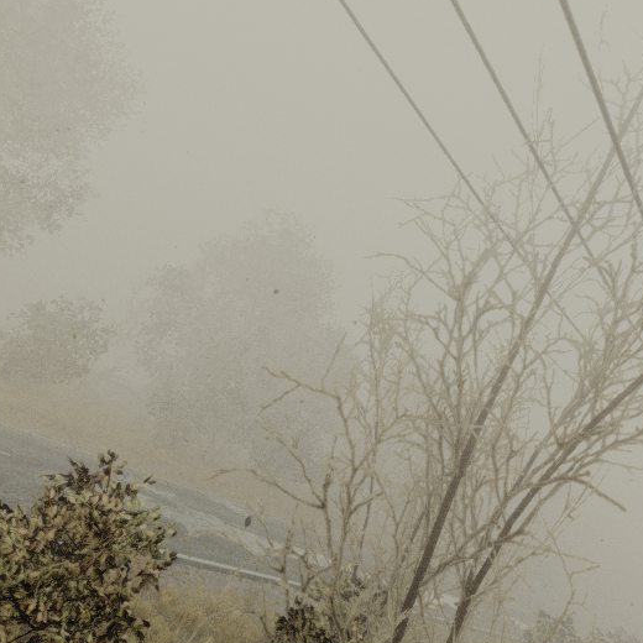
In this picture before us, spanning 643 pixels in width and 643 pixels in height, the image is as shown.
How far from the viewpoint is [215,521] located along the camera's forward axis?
53.7 ft

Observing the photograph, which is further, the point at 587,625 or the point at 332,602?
the point at 587,625

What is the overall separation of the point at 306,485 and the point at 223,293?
22432mm

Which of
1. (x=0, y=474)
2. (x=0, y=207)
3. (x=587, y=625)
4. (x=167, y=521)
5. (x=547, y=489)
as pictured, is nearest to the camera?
(x=0, y=474)

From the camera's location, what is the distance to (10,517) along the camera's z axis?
5.54m

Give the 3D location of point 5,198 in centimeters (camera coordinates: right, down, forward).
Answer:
(-1311, -516, 1627)

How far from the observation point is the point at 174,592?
986 cm

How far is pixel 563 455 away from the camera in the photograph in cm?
600

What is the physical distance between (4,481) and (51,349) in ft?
45.5

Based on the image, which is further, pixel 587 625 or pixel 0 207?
pixel 587 625

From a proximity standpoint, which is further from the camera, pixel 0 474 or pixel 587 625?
pixel 587 625

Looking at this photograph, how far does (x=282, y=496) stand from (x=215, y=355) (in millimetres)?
10779

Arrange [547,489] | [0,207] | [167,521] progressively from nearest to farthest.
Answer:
[167,521]
[0,207]
[547,489]

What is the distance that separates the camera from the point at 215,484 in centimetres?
2323

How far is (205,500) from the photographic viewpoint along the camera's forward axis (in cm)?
1871

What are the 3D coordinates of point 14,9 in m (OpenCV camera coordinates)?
(-11.83, -12.06, 14.66)

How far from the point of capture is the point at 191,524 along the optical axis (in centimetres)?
1464

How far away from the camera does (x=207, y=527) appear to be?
1523cm

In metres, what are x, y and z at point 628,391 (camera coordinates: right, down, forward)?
(4.43, 0.99, 5.73)

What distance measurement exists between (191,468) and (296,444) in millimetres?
17748
